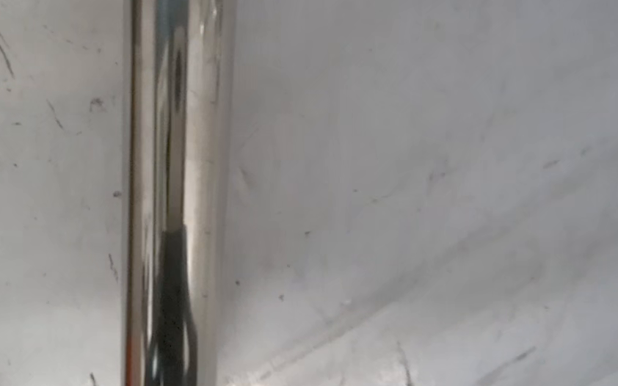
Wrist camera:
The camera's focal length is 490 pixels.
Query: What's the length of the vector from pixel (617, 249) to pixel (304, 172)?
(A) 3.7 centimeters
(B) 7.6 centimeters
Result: B
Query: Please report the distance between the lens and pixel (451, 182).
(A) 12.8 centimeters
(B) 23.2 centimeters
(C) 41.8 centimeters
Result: A
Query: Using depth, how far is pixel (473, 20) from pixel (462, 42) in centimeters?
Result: 0.5 centimeters
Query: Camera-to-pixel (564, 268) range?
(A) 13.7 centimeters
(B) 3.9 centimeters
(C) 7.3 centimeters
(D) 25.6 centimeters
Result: A
